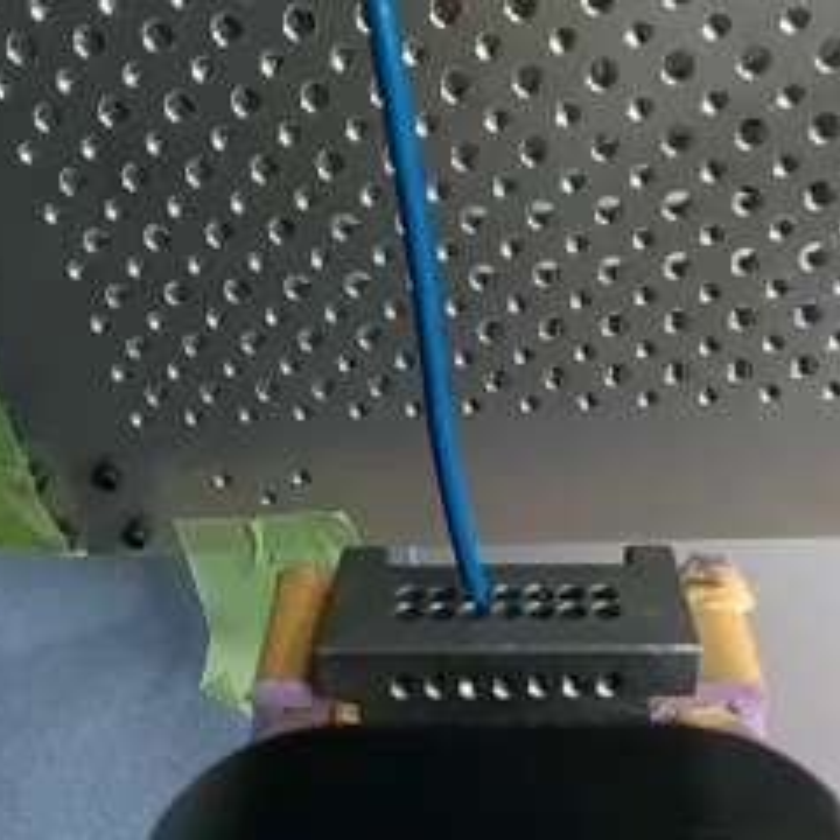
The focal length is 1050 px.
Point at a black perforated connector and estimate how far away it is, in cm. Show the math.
Position in the image: (575, 670)
Opposite edges: (316, 635), (694, 635)
Span in the image = 694 − 316 = 378 px
Physical span ≈ 3.9 cm
Depth = focal length × physical span / span in the image = 1050 × 3.9 / 378 = 10.8 cm
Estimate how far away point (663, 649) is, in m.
0.108
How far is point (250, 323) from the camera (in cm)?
34.5
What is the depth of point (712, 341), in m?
0.342
